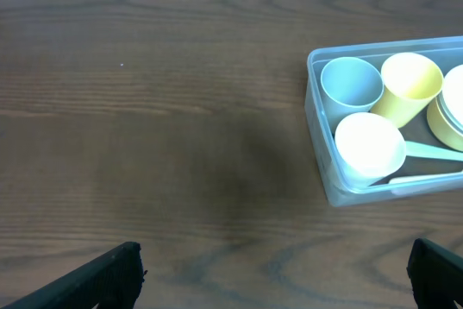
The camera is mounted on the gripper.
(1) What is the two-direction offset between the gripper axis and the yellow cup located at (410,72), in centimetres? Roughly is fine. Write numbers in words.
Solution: eighteen centimetres to the right / one centimetre up
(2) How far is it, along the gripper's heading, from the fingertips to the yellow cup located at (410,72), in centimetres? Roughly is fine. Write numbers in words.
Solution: thirty centimetres
